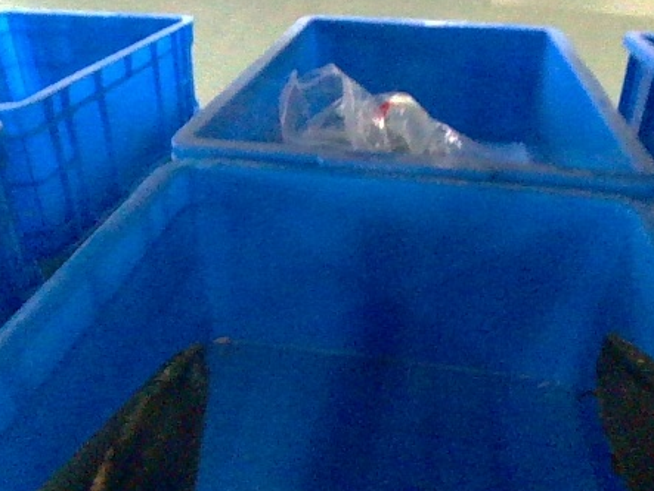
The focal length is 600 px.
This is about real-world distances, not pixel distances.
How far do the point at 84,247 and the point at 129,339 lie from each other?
0.212 ft

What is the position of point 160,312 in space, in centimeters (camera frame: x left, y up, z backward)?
(10.9, -4.4, -39.3)

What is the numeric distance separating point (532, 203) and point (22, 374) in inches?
11.96

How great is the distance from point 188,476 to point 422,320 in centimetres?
36.2

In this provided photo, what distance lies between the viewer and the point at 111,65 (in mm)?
651

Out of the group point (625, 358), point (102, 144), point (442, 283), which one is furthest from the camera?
point (102, 144)

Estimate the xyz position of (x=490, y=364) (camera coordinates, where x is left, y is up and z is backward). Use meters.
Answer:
(-0.123, -0.090, -0.447)

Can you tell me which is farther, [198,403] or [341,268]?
[341,268]

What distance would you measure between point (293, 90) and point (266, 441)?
411mm

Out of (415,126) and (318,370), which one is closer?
(318,370)

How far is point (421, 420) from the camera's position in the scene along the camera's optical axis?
42.0 centimetres

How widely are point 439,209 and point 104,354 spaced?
0.739 ft

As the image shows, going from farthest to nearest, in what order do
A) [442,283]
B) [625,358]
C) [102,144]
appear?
1. [102,144]
2. [442,283]
3. [625,358]

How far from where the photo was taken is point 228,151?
43.0cm

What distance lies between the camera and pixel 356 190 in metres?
0.404

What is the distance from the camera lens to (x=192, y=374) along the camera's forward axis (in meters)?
0.096

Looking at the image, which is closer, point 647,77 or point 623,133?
point 623,133

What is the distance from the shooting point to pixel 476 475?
383mm

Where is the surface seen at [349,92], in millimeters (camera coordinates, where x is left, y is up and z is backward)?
(-24, 165, -639)

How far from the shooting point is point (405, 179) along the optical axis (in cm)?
39.9

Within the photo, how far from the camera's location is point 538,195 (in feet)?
1.254

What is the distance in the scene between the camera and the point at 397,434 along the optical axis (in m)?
0.411

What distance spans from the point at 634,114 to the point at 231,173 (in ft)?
1.771
